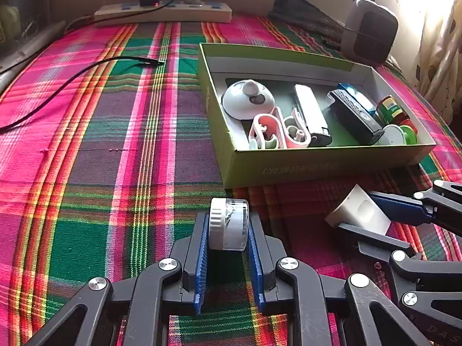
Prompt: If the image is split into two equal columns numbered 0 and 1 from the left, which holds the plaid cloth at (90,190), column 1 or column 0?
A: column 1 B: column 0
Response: B

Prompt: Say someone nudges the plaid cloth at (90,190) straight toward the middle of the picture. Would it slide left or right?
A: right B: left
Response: A

